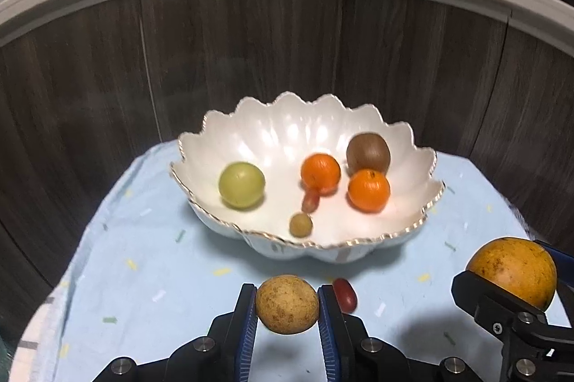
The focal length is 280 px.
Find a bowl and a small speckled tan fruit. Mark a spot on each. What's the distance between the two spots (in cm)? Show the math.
Bowl: at (273, 136), depth ≈ 37.7 cm
Small speckled tan fruit: at (286, 303), depth ≈ 10.1 cm
Offset across the image ≈ 15.3 cm
Depth offset = 37.7 - 10.1 = 27.6 cm
Distance = √(offset across the image² + depth offset²) = √(15.3² + 27.6²) = 31.6 cm
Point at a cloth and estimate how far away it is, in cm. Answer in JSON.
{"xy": [148, 279], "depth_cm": 23.2}
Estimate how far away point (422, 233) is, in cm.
28.6
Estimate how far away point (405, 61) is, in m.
0.45
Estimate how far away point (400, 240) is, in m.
0.22
